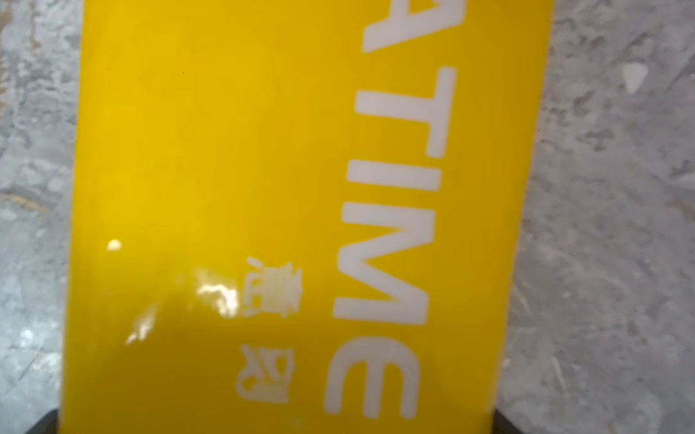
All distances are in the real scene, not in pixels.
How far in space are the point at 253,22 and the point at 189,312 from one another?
0.046m

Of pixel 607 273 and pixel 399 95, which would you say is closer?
pixel 399 95

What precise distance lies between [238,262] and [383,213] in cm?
2.5

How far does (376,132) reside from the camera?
72mm

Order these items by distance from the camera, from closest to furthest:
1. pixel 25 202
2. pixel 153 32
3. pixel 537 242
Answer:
1. pixel 153 32
2. pixel 25 202
3. pixel 537 242

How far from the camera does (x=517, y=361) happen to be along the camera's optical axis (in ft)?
0.353

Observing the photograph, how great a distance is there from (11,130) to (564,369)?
134 millimetres

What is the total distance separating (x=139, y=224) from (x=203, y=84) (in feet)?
0.078

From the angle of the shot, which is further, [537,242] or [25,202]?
[537,242]

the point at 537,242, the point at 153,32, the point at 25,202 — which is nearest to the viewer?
the point at 153,32

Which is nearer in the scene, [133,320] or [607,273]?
[133,320]

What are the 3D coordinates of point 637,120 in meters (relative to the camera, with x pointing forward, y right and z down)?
(0.105, 0.061, -0.020)

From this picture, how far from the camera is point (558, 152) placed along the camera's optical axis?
0.103m

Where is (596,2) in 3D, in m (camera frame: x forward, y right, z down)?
(0.100, 0.052, -0.043)

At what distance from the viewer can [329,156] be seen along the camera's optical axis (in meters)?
0.071

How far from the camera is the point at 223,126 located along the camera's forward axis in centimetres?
6.7

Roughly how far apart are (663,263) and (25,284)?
143 millimetres

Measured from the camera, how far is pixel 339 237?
73 mm

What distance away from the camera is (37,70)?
0.081 m

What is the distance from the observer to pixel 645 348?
0.368 feet

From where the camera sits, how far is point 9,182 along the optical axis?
0.273ft

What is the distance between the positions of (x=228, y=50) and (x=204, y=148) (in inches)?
0.60

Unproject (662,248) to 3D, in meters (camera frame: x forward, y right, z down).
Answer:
(0.109, 0.068, 0.006)
